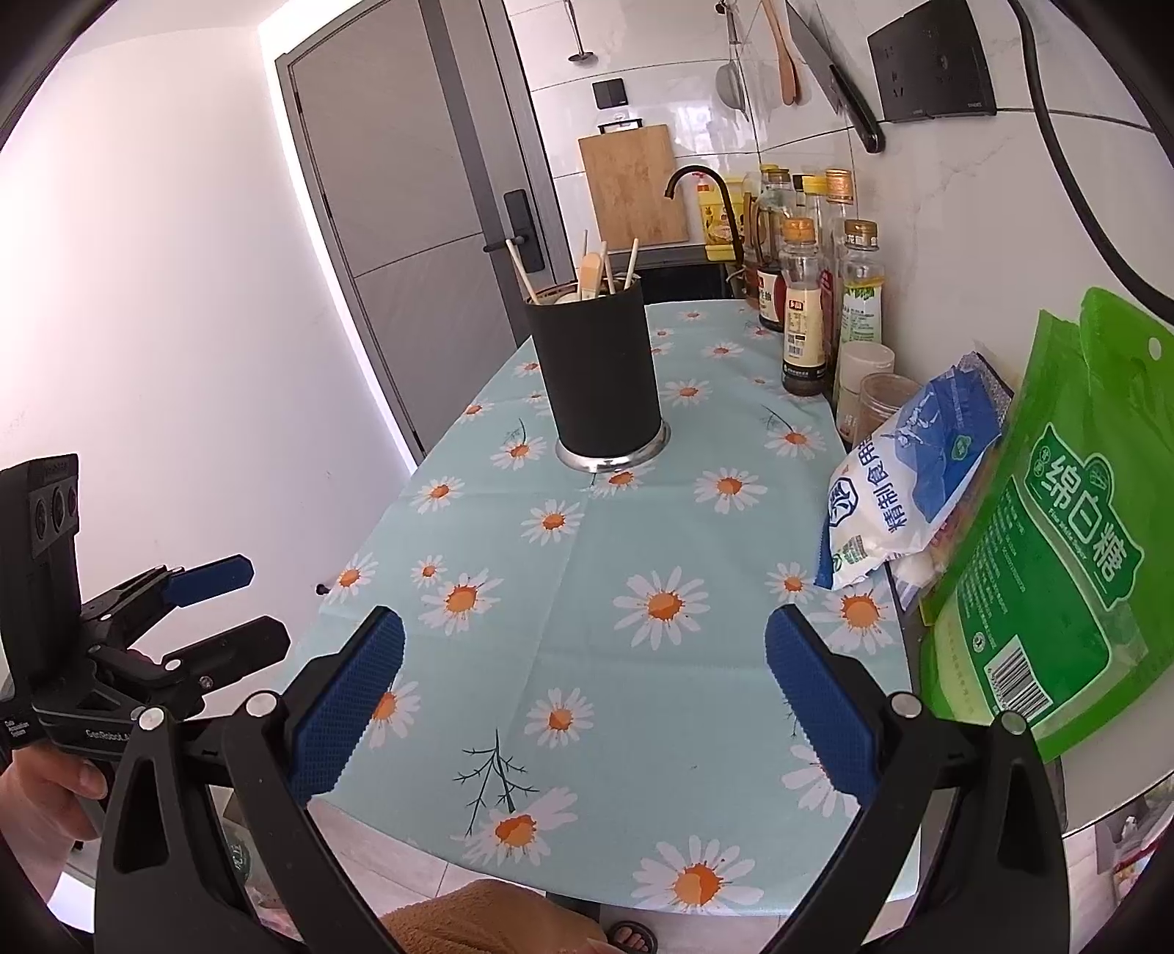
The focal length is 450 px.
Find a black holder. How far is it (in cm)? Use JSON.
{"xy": [593, 346], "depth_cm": 36.0}
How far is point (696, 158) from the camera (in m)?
0.966
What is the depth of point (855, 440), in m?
0.335
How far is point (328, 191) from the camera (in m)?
1.197
